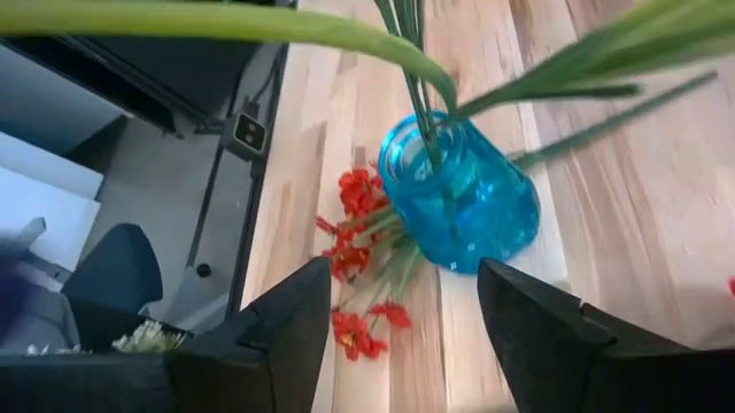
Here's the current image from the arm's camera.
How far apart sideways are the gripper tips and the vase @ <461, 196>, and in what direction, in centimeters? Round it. 3 cm to the right, roughly.
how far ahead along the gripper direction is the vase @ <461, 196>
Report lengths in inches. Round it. I'd say 3 in.
